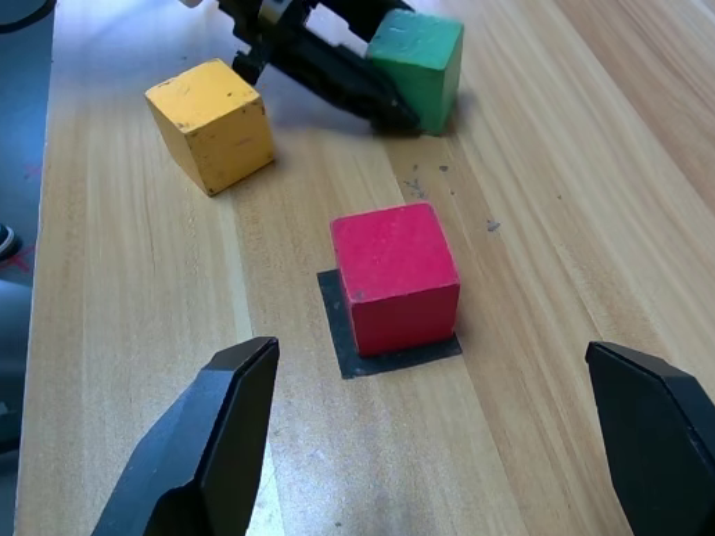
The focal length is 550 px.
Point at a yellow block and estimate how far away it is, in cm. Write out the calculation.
Location: (208, 111)
Endpoints: (188, 71), (241, 177)
Apparent size = √((241 - 188)² + (177 - 71)²) = 119 px
Real size ≈ 5.2 cm
Distance = focal length × real size / apparent size = 550 × 5.2 / 119 = 24.0 cm
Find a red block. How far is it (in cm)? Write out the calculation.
Location: (396, 266)
Endpoints: (384, 209), (414, 344)
Apparent size = √((414 - 384)² + (344 - 209)²) = 138 px
Real size ≈ 5.3 cm
Distance = focal length × real size / apparent size = 550 × 5.3 / 138 = 21.1 cm
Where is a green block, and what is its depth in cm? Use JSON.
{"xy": [415, 47], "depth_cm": 25.5}
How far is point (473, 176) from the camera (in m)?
0.27
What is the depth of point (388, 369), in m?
0.21
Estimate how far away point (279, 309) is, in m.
0.23
